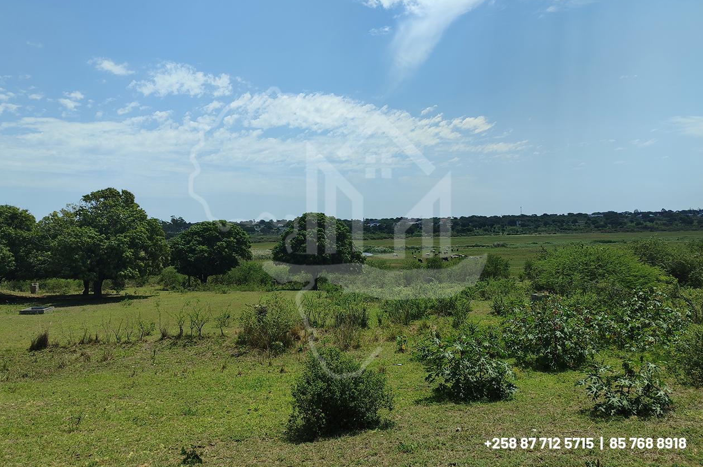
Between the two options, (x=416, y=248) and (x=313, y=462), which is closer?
(x=313, y=462)

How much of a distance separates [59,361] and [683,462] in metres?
12.9

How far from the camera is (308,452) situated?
17.5ft

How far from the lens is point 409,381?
8.57 meters

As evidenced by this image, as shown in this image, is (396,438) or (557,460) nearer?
(557,460)

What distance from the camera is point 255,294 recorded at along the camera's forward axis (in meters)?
24.9

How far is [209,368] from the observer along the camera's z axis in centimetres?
1038

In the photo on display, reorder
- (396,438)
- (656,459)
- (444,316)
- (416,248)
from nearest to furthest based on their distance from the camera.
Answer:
(656,459), (396,438), (444,316), (416,248)

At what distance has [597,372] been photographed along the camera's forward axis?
6224 mm

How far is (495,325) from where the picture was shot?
503 inches

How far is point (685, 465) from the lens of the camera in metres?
4.11

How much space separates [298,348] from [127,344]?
5.19m

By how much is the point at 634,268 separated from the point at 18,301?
3037 cm

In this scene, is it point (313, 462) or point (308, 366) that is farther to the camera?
point (308, 366)

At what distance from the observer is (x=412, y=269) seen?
2831 cm

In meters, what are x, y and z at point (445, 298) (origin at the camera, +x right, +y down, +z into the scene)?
(3.75, 2.60, 16.38)

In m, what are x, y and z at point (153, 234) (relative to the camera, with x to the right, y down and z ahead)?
(-12.93, 0.11, 26.61)

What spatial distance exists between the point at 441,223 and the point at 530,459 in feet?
103

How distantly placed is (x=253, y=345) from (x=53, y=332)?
7.60 m

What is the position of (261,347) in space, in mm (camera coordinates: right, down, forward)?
(-2588, 3299, 11776)

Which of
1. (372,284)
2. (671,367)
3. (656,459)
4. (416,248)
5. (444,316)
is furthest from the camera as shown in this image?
(416,248)

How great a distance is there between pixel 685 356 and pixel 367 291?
1591 centimetres

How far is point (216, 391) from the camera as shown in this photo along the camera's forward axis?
8.59 m
